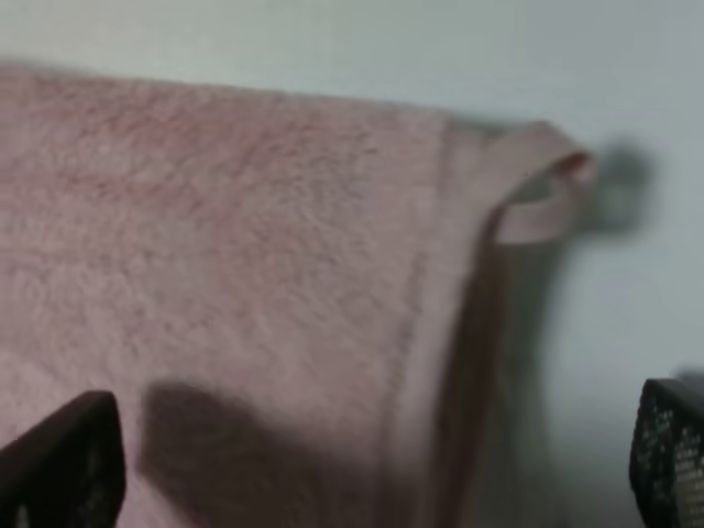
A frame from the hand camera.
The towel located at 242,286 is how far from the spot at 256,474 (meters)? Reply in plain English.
In the real scene, the spot at 256,474 and the towel located at 242,286 are separated by 0.036 m, point to point.
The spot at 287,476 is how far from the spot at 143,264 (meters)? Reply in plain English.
In the real scene, the spot at 143,264 and the spot at 287,476 are separated by 0.049 m, point to point.
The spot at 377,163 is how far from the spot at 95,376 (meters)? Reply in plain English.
In the real scene, the spot at 95,376 and the spot at 377,163 are separated by 0.072 m, point to point.
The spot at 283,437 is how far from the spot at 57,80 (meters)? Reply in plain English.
In the real scene, the spot at 57,80 and the spot at 283,437 are separated by 0.081 m, point to point.
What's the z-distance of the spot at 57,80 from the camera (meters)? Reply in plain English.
The camera sees the spot at 57,80 at a depth of 0.132 m.
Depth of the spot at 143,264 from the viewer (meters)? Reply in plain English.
The depth at the spot at 143,264 is 0.129 m.
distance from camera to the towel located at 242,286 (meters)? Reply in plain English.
From where the picture was taken, the towel located at 242,286 is about 0.123 m away.
